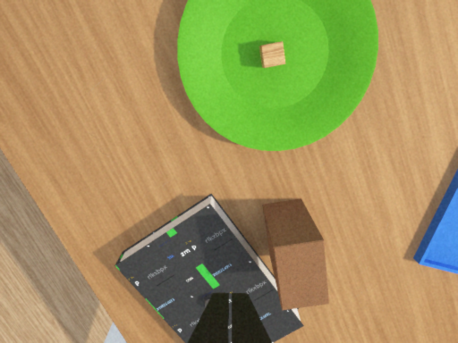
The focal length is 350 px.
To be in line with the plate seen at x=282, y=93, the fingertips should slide 5 cm to the right.
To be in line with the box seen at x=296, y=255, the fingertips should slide 5 cm to the right.
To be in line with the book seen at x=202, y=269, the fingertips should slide 3 cm to the left.
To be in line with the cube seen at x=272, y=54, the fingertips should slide 4 cm to the right.
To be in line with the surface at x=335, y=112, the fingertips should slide 10 cm to the right.
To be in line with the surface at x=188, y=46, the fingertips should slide 4 cm to the left.
